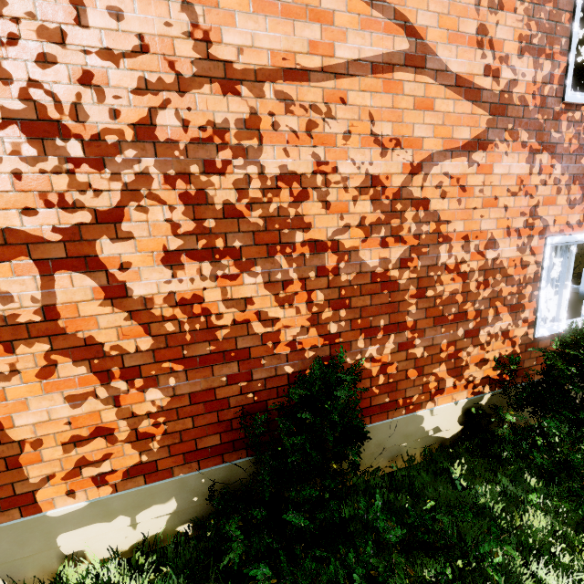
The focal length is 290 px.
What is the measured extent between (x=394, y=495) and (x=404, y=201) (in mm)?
3412

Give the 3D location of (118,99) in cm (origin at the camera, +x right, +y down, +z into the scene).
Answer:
(-133, -148, 224)

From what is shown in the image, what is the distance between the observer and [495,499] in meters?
3.21

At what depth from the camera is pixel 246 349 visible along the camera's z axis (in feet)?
9.58

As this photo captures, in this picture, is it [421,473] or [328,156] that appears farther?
[421,473]

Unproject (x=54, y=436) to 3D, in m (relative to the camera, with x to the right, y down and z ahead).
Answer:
(-2.07, 1.26, 2.54)

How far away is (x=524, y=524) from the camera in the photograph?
2902mm

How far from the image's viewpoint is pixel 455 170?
326 centimetres

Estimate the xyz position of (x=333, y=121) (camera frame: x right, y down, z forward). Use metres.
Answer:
(0.39, -1.61, 2.76)

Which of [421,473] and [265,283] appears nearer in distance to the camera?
[265,283]

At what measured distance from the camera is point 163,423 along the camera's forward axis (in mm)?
2809

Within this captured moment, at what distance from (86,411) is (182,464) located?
1.05 m

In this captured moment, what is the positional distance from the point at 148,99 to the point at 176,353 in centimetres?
214

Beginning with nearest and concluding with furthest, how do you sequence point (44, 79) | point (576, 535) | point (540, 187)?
point (44, 79) < point (576, 535) < point (540, 187)

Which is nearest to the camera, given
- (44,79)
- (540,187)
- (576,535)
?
(44,79)

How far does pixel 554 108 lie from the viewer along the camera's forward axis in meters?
3.51

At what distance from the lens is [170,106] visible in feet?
7.72

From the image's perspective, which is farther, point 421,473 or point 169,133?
point 421,473

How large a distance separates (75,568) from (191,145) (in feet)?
12.9

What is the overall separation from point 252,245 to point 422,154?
2.06 meters

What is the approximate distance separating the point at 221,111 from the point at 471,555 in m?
4.58

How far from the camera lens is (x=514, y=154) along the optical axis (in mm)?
3463

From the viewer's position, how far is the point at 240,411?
3.02 m
